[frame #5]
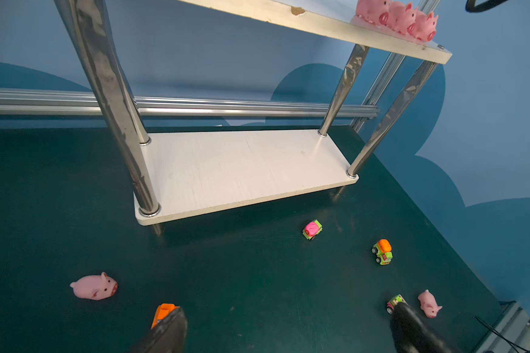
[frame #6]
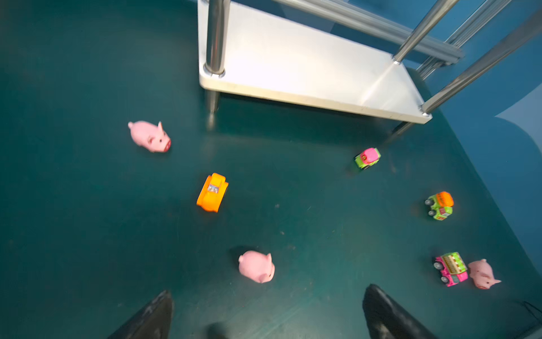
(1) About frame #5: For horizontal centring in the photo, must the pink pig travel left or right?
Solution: right
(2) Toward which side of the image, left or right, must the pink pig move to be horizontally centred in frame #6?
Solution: right
